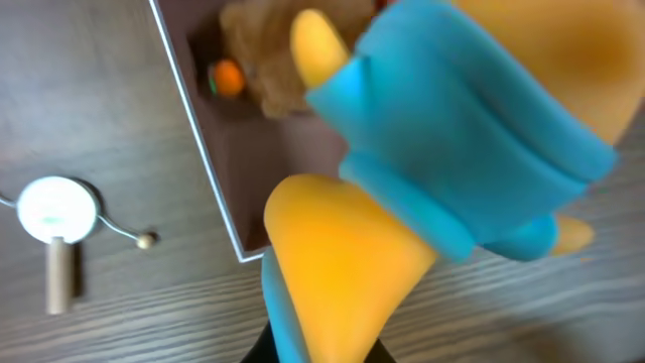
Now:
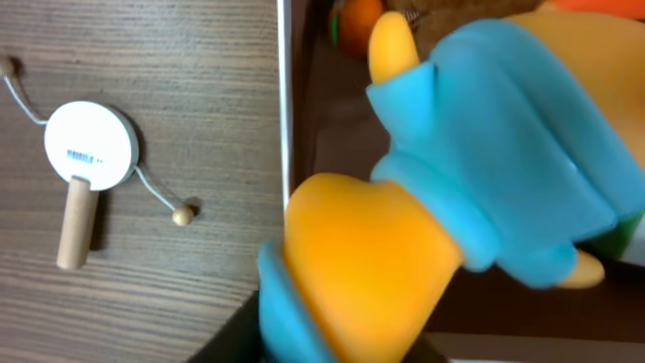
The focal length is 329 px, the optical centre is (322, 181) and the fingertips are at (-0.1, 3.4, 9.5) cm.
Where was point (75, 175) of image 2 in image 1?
[52, 236]
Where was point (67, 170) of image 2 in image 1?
[43, 234]
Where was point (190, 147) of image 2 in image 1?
[137, 190]
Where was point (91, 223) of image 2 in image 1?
[71, 272]
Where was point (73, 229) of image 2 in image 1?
[57, 278]
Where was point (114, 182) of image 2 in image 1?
[84, 231]
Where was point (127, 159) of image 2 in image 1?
[92, 212]
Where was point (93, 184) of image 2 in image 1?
[65, 238]
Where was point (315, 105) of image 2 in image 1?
[216, 134]
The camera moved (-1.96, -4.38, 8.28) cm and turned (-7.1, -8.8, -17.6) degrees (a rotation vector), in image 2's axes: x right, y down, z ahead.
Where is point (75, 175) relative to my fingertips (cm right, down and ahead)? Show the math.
Match in image 1: (52, 236)
Lens distortion: small
Corrected for the turn = (52, 236) rotated by (7.1, 8.8, 17.6) degrees = (129, 124)
Shift in x = 129 - 75 = 54 px
Pixels from centre = 129 - 322 = -193 px
Depth = (focal length * move right - pixels from centre * move ahead) / shift = (329 * (-1.96) - (-193) * 8.28) / 54 = (-644.84 - (-1598.04)) / 54 = 953.2 / 54 = 17.7 cm
Right of the camera ≈ -13.5 cm
Down from the camera ≈ -0.3 cm
From the fingertips = (right, down, depth) - fingertips = (-13.5, -0.3, 17.7) - (-0.1, 3.4, 9.5) = (-13.4, -3.7, 8.2) cm
Would closing now pinch that exact spot? no
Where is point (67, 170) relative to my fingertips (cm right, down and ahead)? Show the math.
Match in image 1: (43, 234)
Lens distortion: small
Corrected for the turn = (43, 234) rotated by (7.1, 8.8, 17.6) degrees = (122, 120)
Shift in x = 122 - 67 = 55 px
Pixels from centre = 122 - 322 = -200 px
Depth = (focal length * move right - pixels from centre * move ahead) / shift = (329 * (-1.96) - (-200) * 8.28) / 55 = (-644.84 - (-1656)) / 55 = 1011.16 / 55 = 18.4 cm
Right of the camera ≈ -14.5 cm
Down from the camera ≈ -0.6 cm
From the fingertips = (right, down, depth) - fingertips = (-14.5, -0.6, 18.4) - (-0.1, 3.4, 9.5) = (-14.4, -4.0, 8.9) cm
Would closing now pinch that exact spot? no
